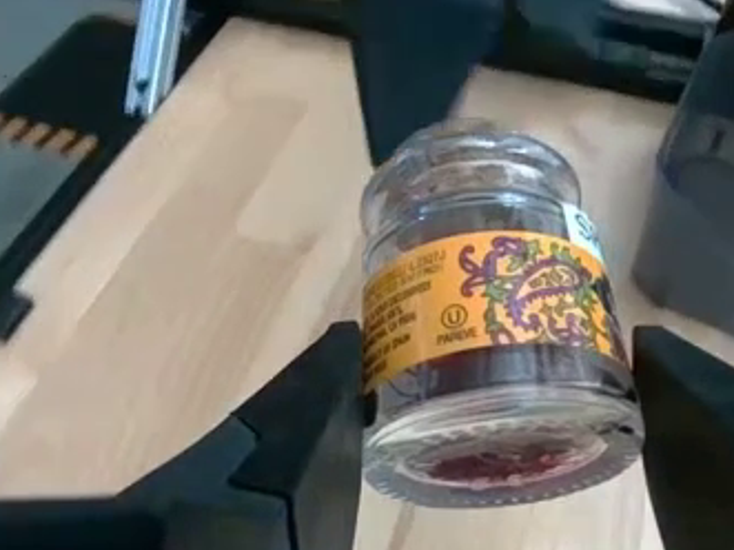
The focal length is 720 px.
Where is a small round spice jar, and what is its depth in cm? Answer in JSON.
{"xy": [500, 384], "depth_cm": 9.1}
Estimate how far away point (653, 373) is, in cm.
9.4
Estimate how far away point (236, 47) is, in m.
0.503
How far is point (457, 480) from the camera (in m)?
0.108
